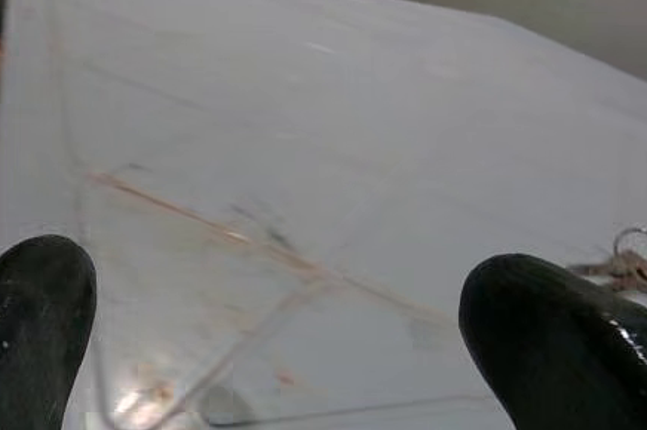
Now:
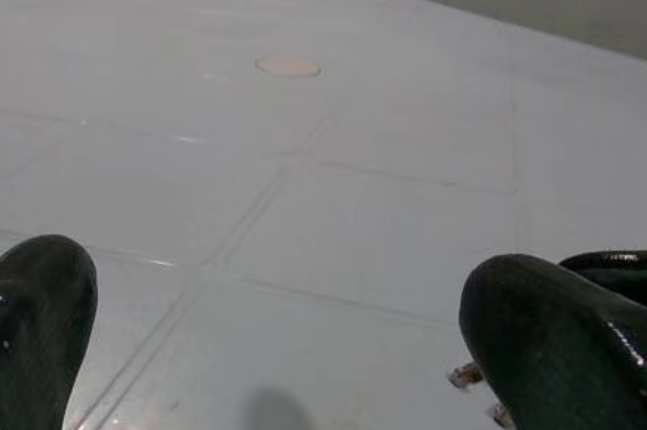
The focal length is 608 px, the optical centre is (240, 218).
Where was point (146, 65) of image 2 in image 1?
[340, 55]
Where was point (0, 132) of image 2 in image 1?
[256, 82]
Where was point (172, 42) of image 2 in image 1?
[354, 40]
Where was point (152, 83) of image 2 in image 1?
[349, 69]
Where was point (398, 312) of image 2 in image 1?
[555, 242]
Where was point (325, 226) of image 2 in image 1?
[499, 186]
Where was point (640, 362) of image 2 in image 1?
on the gripper
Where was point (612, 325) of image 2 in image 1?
on the gripper
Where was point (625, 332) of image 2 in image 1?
on the gripper
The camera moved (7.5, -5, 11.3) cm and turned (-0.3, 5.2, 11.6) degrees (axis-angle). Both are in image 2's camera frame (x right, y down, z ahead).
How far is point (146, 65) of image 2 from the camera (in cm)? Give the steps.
Same point in image 1: (340, 55)
Lens distortion: small
Corrected for the turn = (340, 55) rotated by (0.3, -5.2, -11.6) degrees = (250, 42)
Shift in x = 250 − 146 = 104 px
Pixels from centre = 250 − 240 = 10 px
Depth = (focal length × move right − pixels from centre × move ahead) / shift = (608 × 7.5 − 10 × 11.3) / 104 = (4560 − 113) / 104 = 4447 / 104 = 42.8 cm
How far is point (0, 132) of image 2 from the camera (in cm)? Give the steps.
Same point in image 1: (256, 82)
Lens distortion: small
Corrected for the turn = (256, 82) rotated by (0.3, -5.2, -11.6) degrees = (173, 83)
Shift in x = 173 − 0 = 173 px
Pixels from centre = 173 − 240 = -67 px
Depth = (focal length × move right − pixels from centre × move ahead) / shift = (608 × 7.5 − (-67) × 11.3) / 173 = (4560 − (-757.1)) / 173 = 5317.1 / 173 = 30.7 cm
